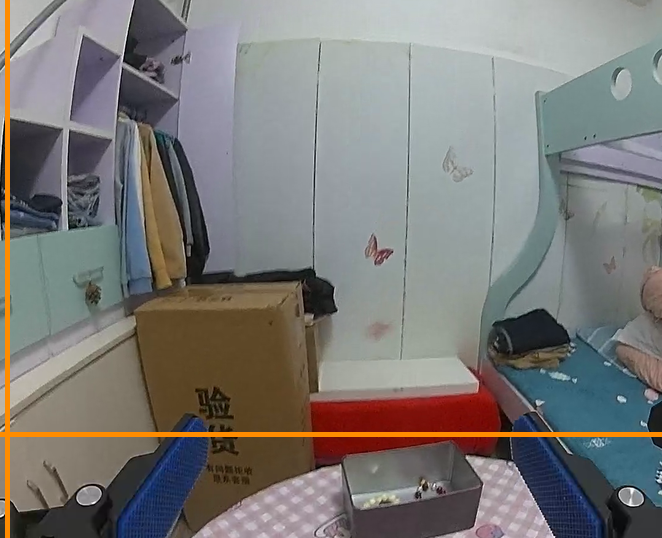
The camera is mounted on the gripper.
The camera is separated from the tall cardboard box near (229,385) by 0.97 metres.
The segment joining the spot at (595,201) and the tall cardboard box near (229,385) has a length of 1.84 metres.
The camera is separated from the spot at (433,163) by 1.60 metres.
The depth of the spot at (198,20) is 1.51 metres.
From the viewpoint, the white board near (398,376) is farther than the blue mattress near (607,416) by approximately 0.57 metres.
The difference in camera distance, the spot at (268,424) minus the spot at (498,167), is -0.59 metres.
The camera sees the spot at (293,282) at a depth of 1.26 metres.
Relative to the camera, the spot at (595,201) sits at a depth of 1.57 metres.
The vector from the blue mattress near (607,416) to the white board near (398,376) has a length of 0.86 metres.
